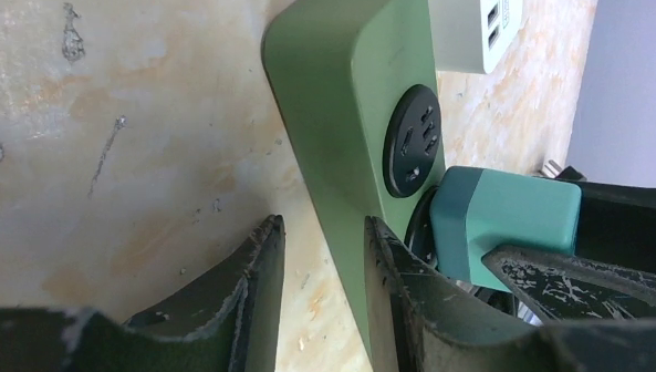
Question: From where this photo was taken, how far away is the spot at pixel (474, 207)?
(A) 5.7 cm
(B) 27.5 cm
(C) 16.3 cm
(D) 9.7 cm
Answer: C

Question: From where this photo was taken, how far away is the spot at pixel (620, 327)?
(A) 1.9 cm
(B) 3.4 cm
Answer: B

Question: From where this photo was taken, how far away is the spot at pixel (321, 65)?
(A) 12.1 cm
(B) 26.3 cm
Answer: A

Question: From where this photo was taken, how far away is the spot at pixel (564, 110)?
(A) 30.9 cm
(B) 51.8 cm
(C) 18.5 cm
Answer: B

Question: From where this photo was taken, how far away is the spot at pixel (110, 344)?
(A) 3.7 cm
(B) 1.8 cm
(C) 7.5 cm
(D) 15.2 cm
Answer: A

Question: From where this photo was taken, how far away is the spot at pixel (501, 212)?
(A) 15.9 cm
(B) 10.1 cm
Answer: A

